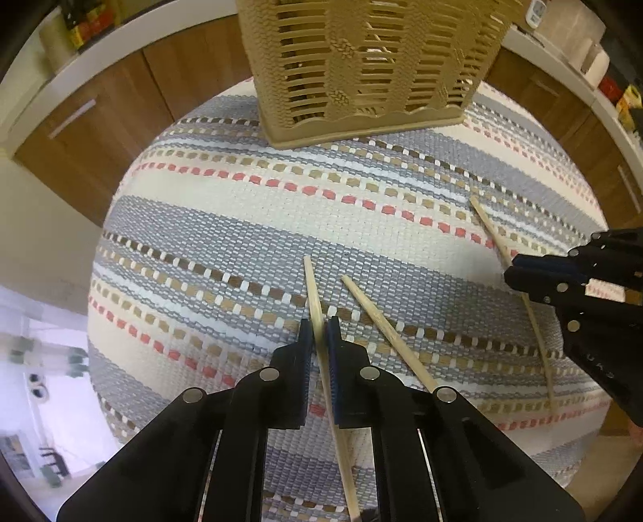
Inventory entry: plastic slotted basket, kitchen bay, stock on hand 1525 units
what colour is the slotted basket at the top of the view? The basket is a yellowish tan.
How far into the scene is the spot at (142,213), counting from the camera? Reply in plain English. The camera sees the spot at (142,213) at a depth of 153 mm.
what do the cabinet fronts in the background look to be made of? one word Wood
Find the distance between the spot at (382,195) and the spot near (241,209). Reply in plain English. A string stretched from the spot at (382,195) to the spot near (241,209) would measure 93 mm.
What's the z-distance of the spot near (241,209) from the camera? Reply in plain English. The z-distance from the camera to the spot near (241,209) is 152 mm.
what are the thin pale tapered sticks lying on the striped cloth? chopsticks
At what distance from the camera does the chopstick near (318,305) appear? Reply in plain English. From the viewpoint of this photo, the chopstick near (318,305) is 132 mm away.
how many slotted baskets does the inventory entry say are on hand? The entry lists 1525 units on hand.
